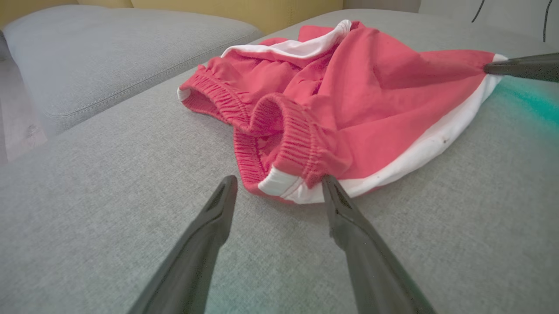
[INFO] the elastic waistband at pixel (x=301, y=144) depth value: 105 mm
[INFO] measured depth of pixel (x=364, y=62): 188 mm
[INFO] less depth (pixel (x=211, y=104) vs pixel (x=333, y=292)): pixel (x=333, y=292)
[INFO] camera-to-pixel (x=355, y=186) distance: 133 mm
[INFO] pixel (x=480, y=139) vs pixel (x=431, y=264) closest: pixel (x=431, y=264)
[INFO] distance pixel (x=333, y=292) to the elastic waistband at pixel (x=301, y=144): 77 mm
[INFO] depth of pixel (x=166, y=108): 231 mm
